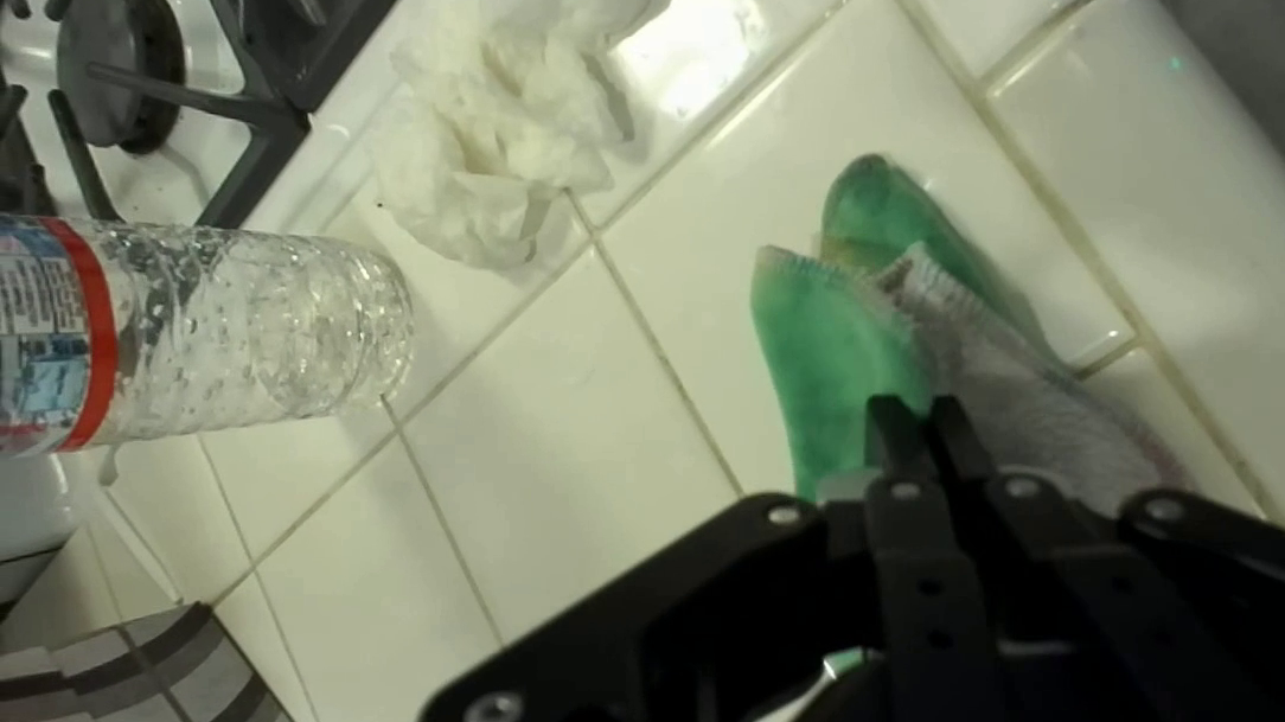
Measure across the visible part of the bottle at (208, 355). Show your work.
Actual span ≈ 6.2 cm
Endpoints: (208, 228), (208, 430)
Span in pixels = 430 - 228 = 202 px
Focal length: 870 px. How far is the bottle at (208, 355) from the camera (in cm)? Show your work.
Distance from the camera = focal length * actual span / span in pixels = 870 * 6.2 / 202 = 26.7 cm
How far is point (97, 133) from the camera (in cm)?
43.8
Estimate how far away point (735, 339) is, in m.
0.248
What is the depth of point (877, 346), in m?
0.178
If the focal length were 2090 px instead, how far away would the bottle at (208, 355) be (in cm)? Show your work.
Distance from the camera = focal length * actual span / span in pixels = 2090 * 6.2 / 202 = 64.1 cm
